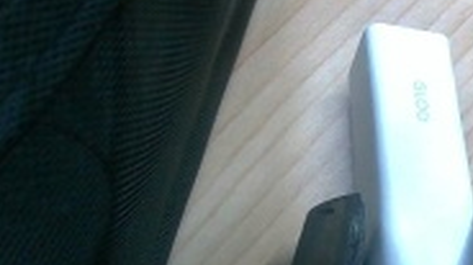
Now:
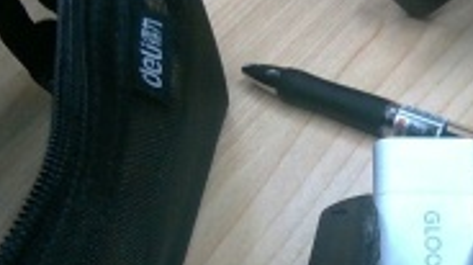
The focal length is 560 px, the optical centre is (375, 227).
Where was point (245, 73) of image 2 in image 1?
out of view
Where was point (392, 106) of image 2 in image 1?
out of view
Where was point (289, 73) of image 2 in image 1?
out of view
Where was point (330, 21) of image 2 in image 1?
out of view
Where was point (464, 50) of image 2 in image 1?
out of view
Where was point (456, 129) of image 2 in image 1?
out of view
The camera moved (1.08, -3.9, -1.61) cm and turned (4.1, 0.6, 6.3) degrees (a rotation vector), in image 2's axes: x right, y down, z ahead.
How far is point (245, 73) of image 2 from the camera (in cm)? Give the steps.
Match in image 1: out of view, so can't triangulate
Estimated depth ~ 19.0 cm
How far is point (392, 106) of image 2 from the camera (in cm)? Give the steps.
Match in image 1: out of view, so can't triangulate
Estimated depth ~ 17.7 cm
